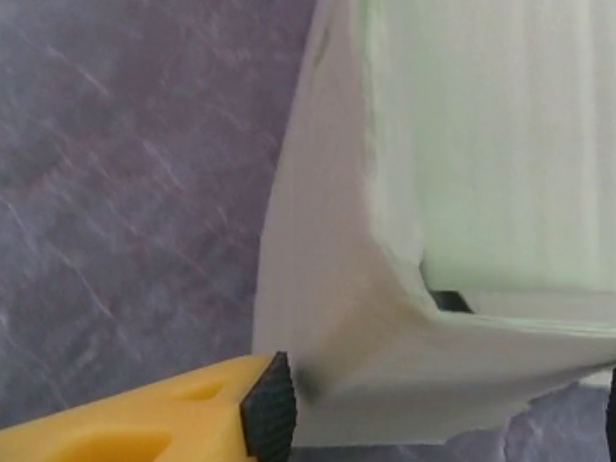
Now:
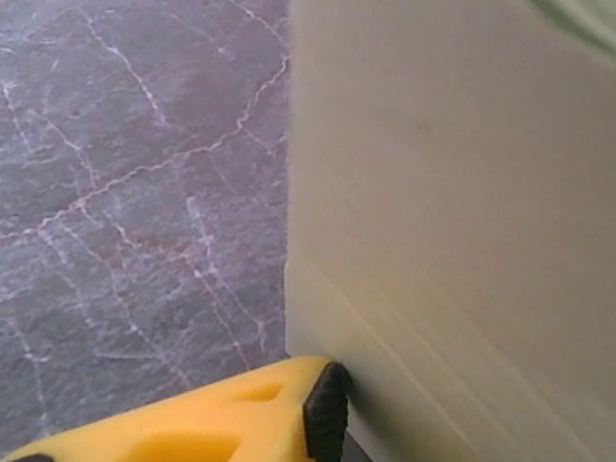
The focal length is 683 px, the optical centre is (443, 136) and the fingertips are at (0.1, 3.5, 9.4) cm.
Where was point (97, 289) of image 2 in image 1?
[101, 213]
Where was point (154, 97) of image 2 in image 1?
[94, 77]
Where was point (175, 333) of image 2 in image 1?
[163, 226]
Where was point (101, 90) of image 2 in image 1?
[51, 81]
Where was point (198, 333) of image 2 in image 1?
[179, 223]
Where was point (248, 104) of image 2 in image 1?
[165, 68]
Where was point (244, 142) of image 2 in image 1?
[172, 95]
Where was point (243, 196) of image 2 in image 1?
[182, 131]
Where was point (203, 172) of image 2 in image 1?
[148, 121]
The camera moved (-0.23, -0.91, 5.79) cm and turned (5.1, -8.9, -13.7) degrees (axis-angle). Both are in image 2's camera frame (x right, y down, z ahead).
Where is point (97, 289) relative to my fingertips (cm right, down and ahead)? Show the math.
Match in image 1: (101, 213)
Lens distortion: small
Corrected for the turn = (101, 213) rotated by (-5.1, 8.9, 13.7) degrees = (207, 201)
Parallax in x = 207 - 97 = 110 px
Pixels from centre = 207 - 443 = -236 px
Depth = (focal length * move right - pixels from centre * move ahead) / parallax = (683 * (-0.23) - (-236) * 5.79) / 110 = (-157.09 - (-1366.44)) / 110 = 1209.35 / 110 = 11.0 cm
Right of the camera = (x - centre x) * depth / focal length = (97 - 443) * 11.0 / 683 = -5.6 cm
Down from the camera = (y - centre y) * depth / focal length = (289 - 136) * 11.0 / 683 = 2.5 cm
Offset = (right, down, depth) - fingertips = (-5.6, 2.5, 11.0) - (0.1, 3.5, 9.4) = (-5.7, -1.0, 1.6) cm
Is that point where the fingertips would close? no
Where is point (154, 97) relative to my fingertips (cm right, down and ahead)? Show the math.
Match in image 1: (94, 77)
Lens distortion: small
Corrected for the turn = (94, 77) rotated by (-5.1, 8.9, 13.7) degrees = (235, 76)
Parallax in x = 235 - 154 = 81 px
Pixels from centre = 235 - 443 = -208 px
Depth = (focal length * move right - pixels from centre * move ahead) / parallax = (683 * (-0.23) - (-208) * 5.79) / 81 = (-157.09 - (-1204.32)) / 81 = 1047.23 / 81 = 12.9 cm
Right of the camera = (x - centre x) * depth / focal length = (154 - 443) * 12.9 / 683 = -5.5 cm
Down from the camera = (y - centre y) * depth / focal length = (97 - 136) * 12.9 / 683 = -0.7 cm
Offset = (right, down, depth) - fingertips = (-5.5, -0.7, 12.9) - (0.1, 3.5, 9.4) = (-5.6, -4.2, 3.5) cm
Is that point where the fingertips would close? no
